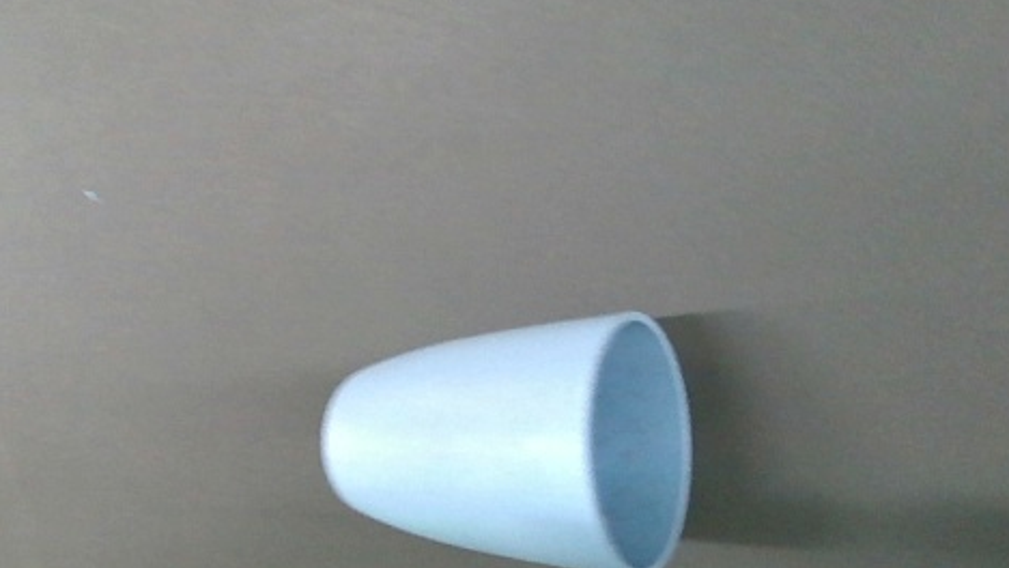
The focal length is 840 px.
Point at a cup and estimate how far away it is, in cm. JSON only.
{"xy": [534, 442], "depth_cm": 22.4}
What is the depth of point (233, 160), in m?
0.341
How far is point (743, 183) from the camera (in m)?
0.245
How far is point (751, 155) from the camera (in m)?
0.242
